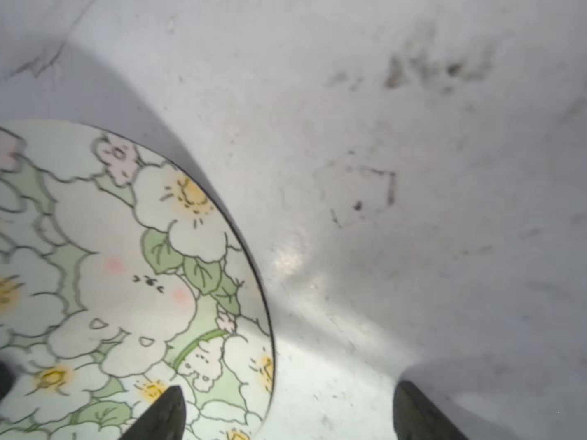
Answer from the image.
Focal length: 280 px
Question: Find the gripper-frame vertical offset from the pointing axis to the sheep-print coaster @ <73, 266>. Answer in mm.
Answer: 28 mm up.

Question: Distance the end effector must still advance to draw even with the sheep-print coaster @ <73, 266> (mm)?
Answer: 36 mm.

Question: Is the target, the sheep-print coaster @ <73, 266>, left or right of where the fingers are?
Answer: Left.

